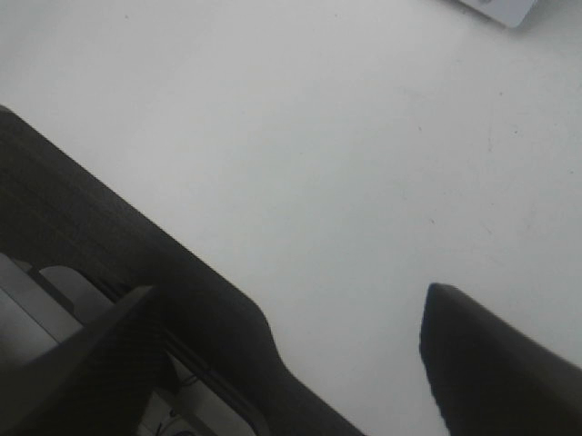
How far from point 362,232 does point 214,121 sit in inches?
6.55

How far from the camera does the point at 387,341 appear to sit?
35.1 centimetres

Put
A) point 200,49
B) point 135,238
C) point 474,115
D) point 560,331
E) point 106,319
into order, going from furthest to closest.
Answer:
point 135,238 > point 200,49 > point 474,115 > point 560,331 > point 106,319

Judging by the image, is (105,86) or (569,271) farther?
(105,86)

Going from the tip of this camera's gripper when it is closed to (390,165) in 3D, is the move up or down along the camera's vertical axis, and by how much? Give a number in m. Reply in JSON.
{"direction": "up", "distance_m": 0.061}

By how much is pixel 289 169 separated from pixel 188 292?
0.595 m

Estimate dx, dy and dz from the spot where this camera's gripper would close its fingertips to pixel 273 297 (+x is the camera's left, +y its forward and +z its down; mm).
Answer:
(14, 246, 47)

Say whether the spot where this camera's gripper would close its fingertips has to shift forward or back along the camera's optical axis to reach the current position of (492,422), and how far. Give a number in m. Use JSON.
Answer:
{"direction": "back", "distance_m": 0.034}

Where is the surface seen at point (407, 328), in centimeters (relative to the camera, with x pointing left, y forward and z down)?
(-9.0, 35.2, 9.9)

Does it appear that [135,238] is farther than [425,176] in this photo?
Yes

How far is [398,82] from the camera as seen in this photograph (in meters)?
0.407

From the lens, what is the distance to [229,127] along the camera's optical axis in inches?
16.09

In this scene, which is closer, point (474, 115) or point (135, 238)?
point (474, 115)

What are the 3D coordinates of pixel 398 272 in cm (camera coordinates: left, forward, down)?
(-8.6, 36.4, 5.8)

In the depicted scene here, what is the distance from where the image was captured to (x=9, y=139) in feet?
3.396

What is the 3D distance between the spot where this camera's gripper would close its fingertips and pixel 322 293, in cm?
24.9

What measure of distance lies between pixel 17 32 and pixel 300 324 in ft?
1.296

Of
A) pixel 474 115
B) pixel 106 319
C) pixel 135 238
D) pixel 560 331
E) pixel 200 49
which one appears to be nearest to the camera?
pixel 106 319

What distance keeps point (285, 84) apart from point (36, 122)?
23.4 centimetres

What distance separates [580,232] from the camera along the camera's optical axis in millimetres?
362

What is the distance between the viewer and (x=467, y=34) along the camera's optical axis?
0.413 m

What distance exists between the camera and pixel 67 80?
0.434 m

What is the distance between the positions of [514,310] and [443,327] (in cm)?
28.4

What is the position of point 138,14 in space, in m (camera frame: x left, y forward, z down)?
(0.149, 0.447, -0.181)

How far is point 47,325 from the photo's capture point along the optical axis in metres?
0.568

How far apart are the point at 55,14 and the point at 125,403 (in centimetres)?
46.8

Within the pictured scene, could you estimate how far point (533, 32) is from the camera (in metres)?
0.409
